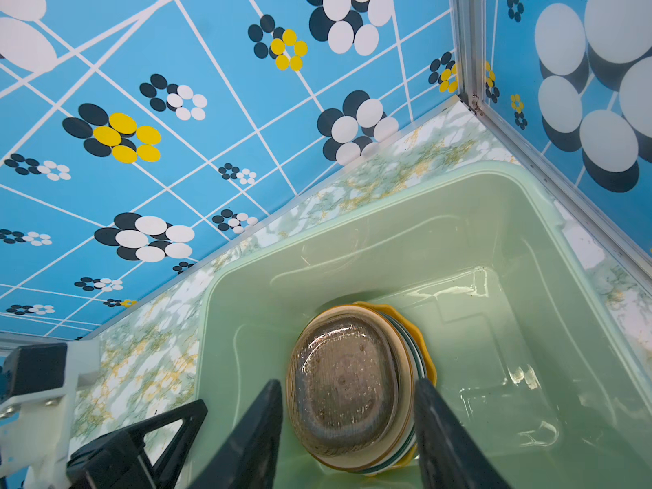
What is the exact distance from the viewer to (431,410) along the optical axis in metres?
0.074

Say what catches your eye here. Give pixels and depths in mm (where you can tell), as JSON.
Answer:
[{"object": "yellow scalloped plate", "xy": [423, 344], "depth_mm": 335}, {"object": "clear glass plate", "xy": [341, 364]}]

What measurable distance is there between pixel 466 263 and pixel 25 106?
0.634m

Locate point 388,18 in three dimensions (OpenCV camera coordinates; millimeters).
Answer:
(99, -330, 409)

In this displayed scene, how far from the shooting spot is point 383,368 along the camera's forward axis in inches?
13.23

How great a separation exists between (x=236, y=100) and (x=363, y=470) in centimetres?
52.4

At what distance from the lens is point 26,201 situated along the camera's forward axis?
1.650 ft

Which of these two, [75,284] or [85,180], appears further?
[75,284]

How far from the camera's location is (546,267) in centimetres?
22.0

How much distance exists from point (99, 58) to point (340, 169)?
40.8 centimetres

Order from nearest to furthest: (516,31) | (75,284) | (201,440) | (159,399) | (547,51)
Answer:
1. (201,440)
2. (547,51)
3. (516,31)
4. (159,399)
5. (75,284)

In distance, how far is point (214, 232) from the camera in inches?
26.18

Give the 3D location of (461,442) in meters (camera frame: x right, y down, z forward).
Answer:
(0.032, 0.043, 0.063)

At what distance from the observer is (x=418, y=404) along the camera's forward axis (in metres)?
0.084

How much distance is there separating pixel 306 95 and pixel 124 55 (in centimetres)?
25.4

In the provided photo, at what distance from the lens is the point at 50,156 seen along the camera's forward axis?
458 mm

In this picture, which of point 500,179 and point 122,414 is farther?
point 122,414

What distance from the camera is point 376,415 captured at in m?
0.320
